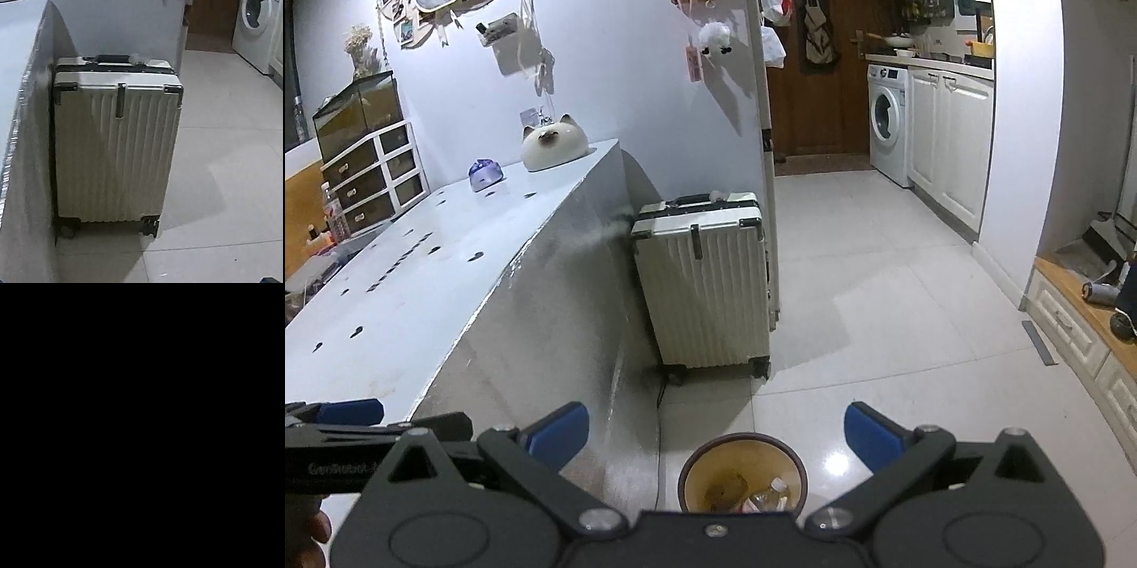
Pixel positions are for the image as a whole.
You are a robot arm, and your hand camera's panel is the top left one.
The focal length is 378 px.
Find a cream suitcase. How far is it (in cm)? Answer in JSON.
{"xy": [114, 138], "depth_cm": 103.3}
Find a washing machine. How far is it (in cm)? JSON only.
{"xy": [258, 12], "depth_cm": 249.6}
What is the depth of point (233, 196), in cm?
149.1
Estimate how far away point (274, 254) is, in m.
1.262
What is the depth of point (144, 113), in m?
0.992
